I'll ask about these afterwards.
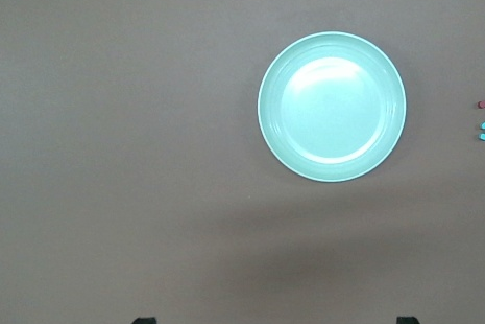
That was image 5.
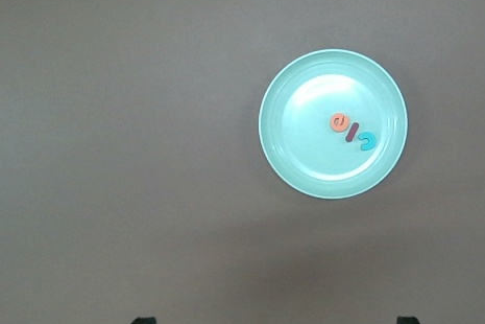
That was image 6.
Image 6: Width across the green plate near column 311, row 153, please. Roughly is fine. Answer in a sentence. That'd be about 20 centimetres.
